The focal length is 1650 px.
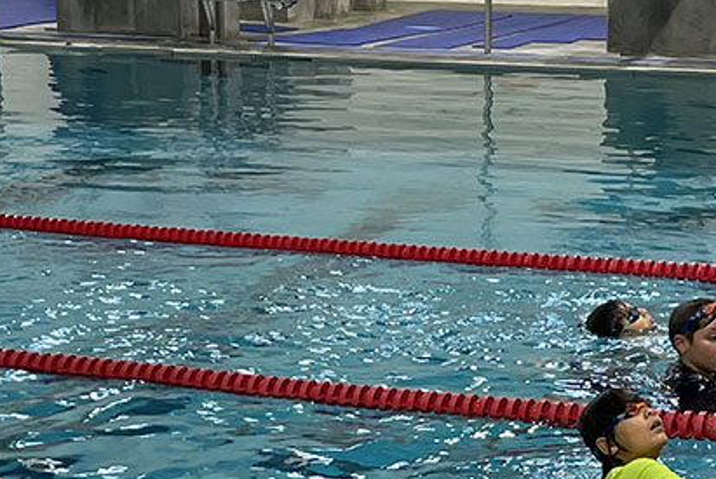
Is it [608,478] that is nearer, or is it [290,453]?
[608,478]

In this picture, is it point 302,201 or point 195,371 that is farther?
point 302,201

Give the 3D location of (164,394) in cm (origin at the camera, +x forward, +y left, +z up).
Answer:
(573, 67, -54)

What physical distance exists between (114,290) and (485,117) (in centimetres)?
469

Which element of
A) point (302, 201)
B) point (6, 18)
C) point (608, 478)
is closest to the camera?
point (608, 478)

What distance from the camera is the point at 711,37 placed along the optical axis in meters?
13.6

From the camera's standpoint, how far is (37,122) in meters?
11.4

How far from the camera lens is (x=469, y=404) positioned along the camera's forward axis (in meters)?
5.42

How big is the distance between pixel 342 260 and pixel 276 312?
0.86 metres

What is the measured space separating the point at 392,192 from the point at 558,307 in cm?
238

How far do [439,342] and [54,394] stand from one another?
1.47m

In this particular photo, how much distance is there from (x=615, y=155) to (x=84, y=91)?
4.72m

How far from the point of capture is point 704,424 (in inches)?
203

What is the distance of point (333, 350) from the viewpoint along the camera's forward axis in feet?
20.3

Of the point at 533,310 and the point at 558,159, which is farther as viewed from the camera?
the point at 558,159

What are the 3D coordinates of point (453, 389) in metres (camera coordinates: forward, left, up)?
(5.77, -0.34, -0.53)

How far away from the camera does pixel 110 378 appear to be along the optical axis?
5.90m

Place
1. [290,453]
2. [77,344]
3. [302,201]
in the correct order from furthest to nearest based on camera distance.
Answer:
[302,201], [77,344], [290,453]

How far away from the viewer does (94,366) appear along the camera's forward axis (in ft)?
19.5

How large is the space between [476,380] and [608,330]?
0.58 meters

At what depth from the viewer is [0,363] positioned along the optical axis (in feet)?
19.8

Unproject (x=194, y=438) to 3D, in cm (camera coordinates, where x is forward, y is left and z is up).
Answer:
(532, 53, -64)

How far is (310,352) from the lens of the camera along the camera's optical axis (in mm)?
6150
